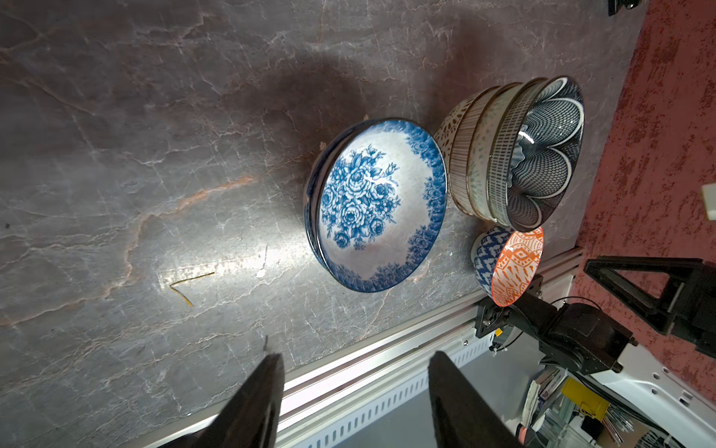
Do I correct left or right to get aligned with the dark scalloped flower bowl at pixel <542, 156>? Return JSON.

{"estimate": "right"}

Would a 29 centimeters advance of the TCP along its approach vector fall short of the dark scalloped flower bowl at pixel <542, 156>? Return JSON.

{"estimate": false}

